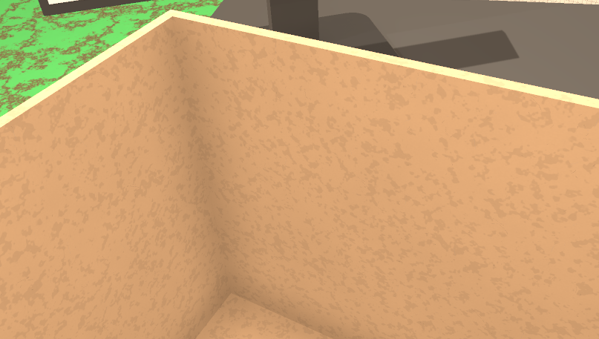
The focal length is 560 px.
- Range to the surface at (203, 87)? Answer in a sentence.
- It's roughly 29.4 cm from the lens.
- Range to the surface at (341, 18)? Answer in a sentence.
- It's roughly 73.2 cm from the lens.
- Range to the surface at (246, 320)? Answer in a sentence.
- It's roughly 39.6 cm from the lens.
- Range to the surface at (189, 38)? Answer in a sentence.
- It's roughly 27.8 cm from the lens.
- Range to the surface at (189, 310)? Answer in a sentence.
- It's roughly 36.9 cm from the lens.
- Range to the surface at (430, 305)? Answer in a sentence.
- It's roughly 30.8 cm from the lens.
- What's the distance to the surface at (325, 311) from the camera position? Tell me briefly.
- Depth: 36.5 cm.
